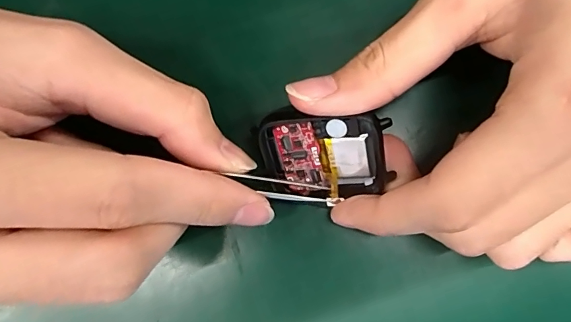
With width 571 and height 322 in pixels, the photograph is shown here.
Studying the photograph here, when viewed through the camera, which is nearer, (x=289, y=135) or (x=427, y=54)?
(x=427, y=54)

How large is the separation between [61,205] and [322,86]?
0.078 metres

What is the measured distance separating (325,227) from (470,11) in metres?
0.323

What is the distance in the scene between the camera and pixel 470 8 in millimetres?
120

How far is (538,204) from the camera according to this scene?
11.4 cm

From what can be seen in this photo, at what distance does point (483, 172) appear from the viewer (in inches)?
4.16

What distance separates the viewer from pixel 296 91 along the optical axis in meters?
0.134

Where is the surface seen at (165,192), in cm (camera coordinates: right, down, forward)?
(-3.4, 0.9, 12.4)

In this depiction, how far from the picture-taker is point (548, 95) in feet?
0.310

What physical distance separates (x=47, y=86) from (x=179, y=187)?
0.045m

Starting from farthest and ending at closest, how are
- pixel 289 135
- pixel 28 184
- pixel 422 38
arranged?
pixel 289 135 > pixel 422 38 > pixel 28 184

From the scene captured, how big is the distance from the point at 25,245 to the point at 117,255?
2.1cm

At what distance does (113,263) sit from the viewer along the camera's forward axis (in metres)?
0.116

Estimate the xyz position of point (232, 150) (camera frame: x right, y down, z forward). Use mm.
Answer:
(-18, -4, 148)

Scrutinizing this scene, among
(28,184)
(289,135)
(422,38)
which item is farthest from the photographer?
(289,135)

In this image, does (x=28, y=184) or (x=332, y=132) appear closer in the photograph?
(x=28, y=184)

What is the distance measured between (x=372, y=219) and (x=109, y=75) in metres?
0.092

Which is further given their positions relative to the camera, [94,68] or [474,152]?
[94,68]

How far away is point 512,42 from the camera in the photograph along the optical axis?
0.112 meters

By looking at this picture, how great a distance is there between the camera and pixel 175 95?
13.6cm

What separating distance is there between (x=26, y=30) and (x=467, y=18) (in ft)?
0.418

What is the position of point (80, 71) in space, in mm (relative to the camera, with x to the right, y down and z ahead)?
(-58, -26, 128)

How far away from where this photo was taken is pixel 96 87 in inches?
5.08
